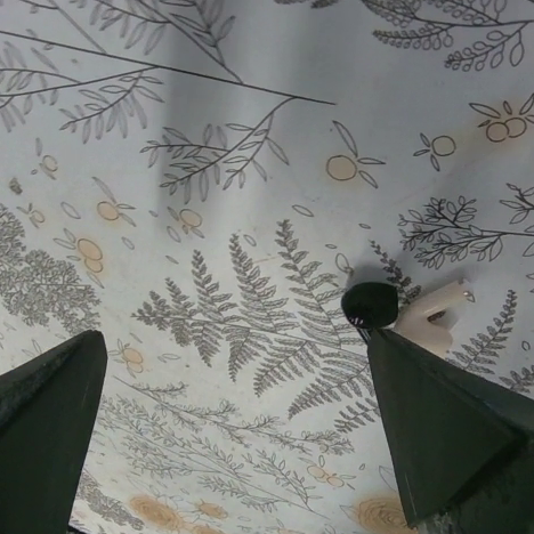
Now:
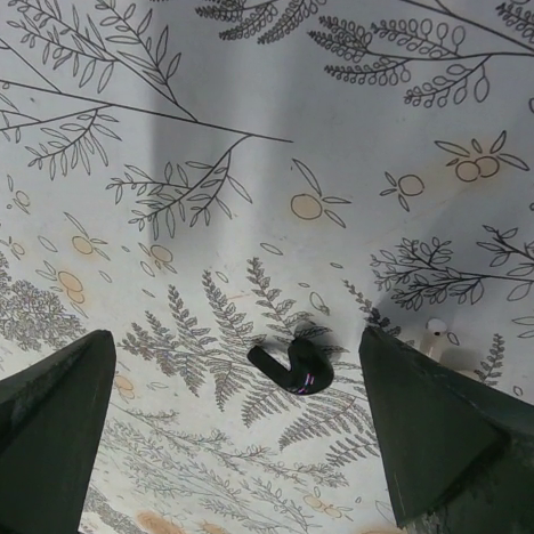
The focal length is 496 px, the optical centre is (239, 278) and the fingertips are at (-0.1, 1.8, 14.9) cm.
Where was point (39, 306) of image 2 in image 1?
[52, 277]
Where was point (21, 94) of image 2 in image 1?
[63, 55]
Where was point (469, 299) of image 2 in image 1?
[488, 256]
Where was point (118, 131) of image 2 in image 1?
[160, 93]
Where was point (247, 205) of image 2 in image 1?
[283, 167]
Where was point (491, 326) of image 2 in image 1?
[506, 282]
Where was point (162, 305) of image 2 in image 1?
[184, 271]
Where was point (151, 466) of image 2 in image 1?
[151, 444]
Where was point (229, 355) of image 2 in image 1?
[248, 321]
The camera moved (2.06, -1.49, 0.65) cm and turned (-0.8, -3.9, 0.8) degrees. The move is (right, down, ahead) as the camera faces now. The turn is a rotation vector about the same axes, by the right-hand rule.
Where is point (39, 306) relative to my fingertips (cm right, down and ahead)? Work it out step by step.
Same point in image 1: (52, 277)
Lens distortion: small
With the camera's turn undone = (52, 277) rotated by (0.8, 3.9, -0.8) degrees = (90, 272)
Parallax in x = 90 − 39 = 51 px
Pixels from centre = 90 − 239 = -149 px
Depth = (focal length × move right − pixels from centre × move ahead) ÷ parallax = (496 × 2.06 − (-149) × 0.65) ÷ 51 = (1021.76 − (-96.85)) ÷ 51 = 1118.61 ÷ 51 = 21.9 cm
Right of the camera = (x − centre x) × depth ÷ focal length = (39 − 239) × 21.9 ÷ 496 = -8.8 cm
Down from the camera = (y − centre y) × depth ÷ focal length = (306 − 278) × 21.9 ÷ 496 = 1.2 cm
Offset = (right, down, depth) − fingertips = (-8.8, 1.2, 21.9) − (-0.1, 1.8, 14.9) = (-8.7, -0.6, 7.0) cm
Between the fingers? no
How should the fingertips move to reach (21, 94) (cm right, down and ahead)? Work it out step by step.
Same point in image 1: (63, 55)
Lens distortion: small
With the camera's turn undone = (63, 55) rotated by (0.8, 3.9, -0.8) degrees = (96, 54)
Parallax in x = 96 − 21 = 75 px
Pixels from centre = 96 − 239 = -143 px
Depth = (focal length × move right − pixels from centre × move ahead) ÷ parallax = (496 × 2.06 − (-143) × 0.65) ÷ 75 = (1021.76 − (-92.95)) ÷ 75 = 1114.71 ÷ 75 = 14.9 cm
Right of the camera = (x − centre x) × depth ÷ focal length = (21 − 239) × 14.9 ÷ 496 = -6.5 cm
Down from the camera = (y − centre y) × depth ÷ focal length = (94 − 278) × 14.9 ÷ 496 = -5.5 cm
Offset = (right, down, depth) − fingertips = (-6.5, -5.5, 14.9) − (-0.1, 1.8, 14.9) = (-6.4, -7.3, 0.0) cm
Between the fingers? no
